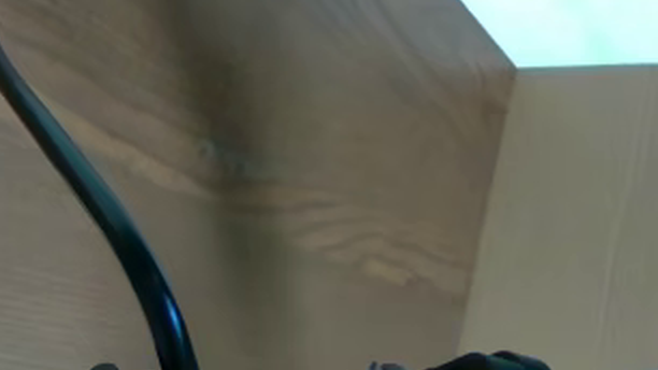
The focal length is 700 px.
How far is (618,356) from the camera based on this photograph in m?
0.847

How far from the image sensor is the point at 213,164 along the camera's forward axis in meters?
0.549

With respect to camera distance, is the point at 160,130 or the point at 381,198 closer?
the point at 160,130

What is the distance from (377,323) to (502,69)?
0.419 m

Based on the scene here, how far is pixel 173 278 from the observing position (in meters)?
0.525

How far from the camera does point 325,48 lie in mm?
655

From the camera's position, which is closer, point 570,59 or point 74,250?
point 74,250

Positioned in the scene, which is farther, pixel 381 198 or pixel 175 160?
pixel 381 198

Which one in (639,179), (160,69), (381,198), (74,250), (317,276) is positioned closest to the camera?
(74,250)

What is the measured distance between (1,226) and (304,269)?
0.315 metres

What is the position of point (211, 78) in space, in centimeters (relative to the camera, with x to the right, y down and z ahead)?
(-9.2, -8.3, 53.7)

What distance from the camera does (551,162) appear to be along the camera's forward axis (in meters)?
0.956

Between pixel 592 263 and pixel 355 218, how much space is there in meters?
0.340

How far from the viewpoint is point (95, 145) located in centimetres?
45.4

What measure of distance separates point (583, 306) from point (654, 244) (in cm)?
10.9

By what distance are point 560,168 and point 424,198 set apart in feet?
0.721

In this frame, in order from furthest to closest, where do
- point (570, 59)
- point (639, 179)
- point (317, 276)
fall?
1. point (570, 59)
2. point (639, 179)
3. point (317, 276)

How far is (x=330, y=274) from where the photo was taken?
0.696 metres

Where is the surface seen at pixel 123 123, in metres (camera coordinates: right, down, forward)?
(-0.143, -0.042, 0.472)

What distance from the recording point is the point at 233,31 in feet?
1.810

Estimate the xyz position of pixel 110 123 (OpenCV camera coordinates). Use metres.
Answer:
(-0.150, -0.042, 0.464)

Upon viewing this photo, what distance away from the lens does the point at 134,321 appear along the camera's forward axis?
0.499 m

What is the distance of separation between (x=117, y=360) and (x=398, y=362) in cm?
41.7
